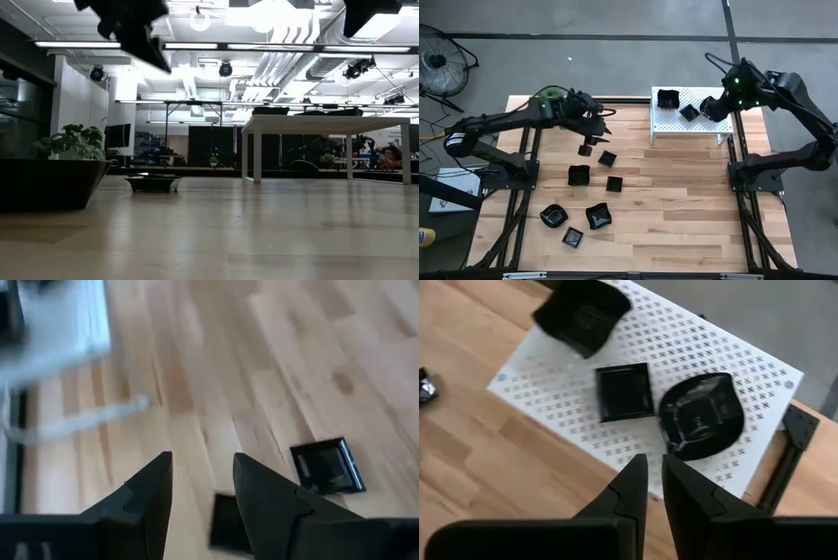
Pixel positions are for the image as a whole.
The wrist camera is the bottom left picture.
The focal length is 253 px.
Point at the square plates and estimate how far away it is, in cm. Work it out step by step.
Pixel: (328, 465)
Edges: (298, 474), (355, 463)
Apparent span = sqrt((355 - 298)**2 + (474 - 463)**2) = 58 px
True span ~ 6.3 cm
Distance from the camera = focal length * true span / apparent span = 253 * 6.3 / 58 = 27.5 cm
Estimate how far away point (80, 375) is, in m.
0.435
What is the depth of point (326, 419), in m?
0.317
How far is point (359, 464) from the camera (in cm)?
29.0
